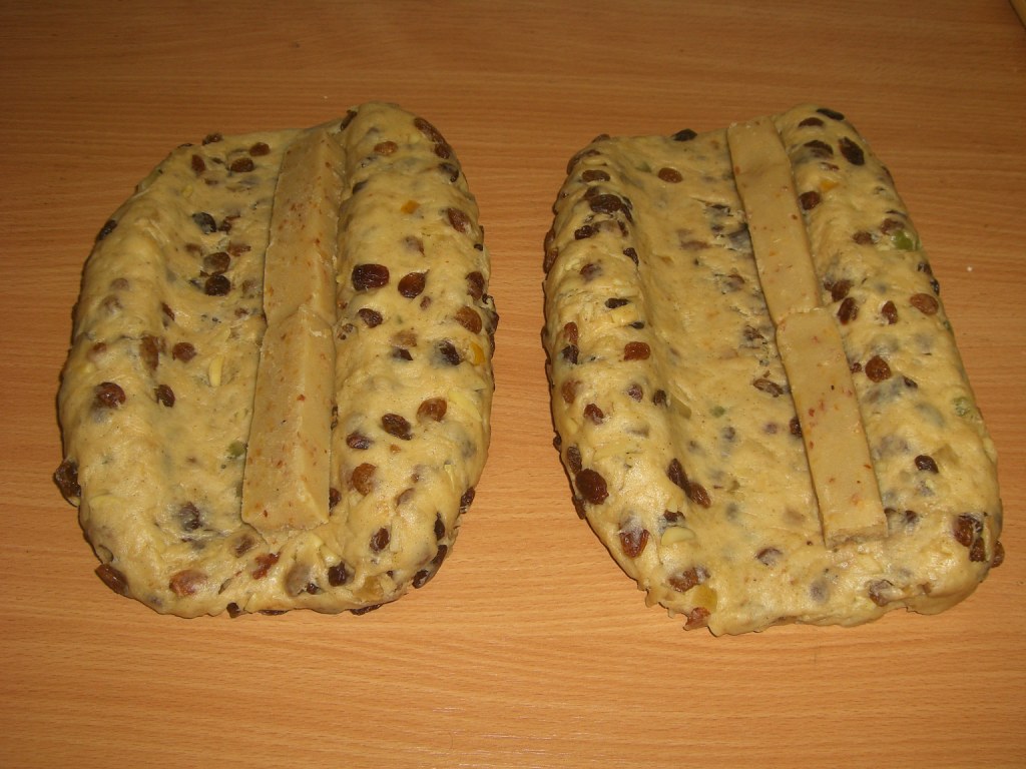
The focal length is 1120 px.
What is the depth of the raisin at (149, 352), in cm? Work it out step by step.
Opposite edges: (150, 334), (150, 370)
Real size ≈ 1.8 cm
Apparent size = 370 - 334 = 36 px
Distance from the camera = focal length · real size / apparent size = 1120 · 1.8 / 36 = 56.0 cm
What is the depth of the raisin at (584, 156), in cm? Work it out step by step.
Opposite edges: (566, 173), (599, 151)
Real size ≈ 2.3 cm
Apparent size = √((599 - 566)² + (173 - 151)²) = 40 px
Distance from the camera = focal length · real size / apparent size = 1120 · 2.3 / 40 = 64.4 cm
